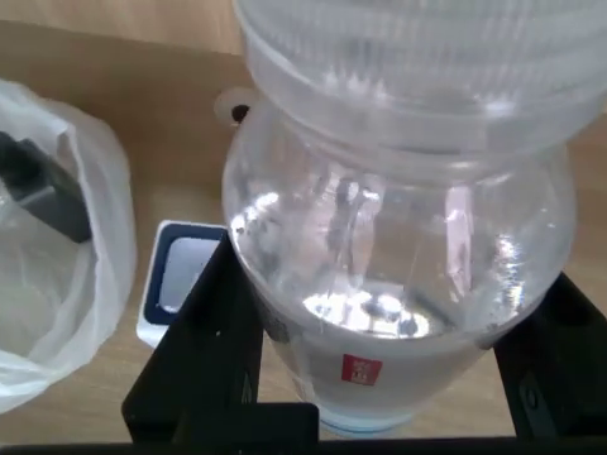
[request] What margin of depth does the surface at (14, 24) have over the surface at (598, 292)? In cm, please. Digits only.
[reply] 14.4
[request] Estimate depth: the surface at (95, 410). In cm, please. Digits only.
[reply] 37.9
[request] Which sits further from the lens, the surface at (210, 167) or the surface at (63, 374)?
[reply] surface at (210, 167)
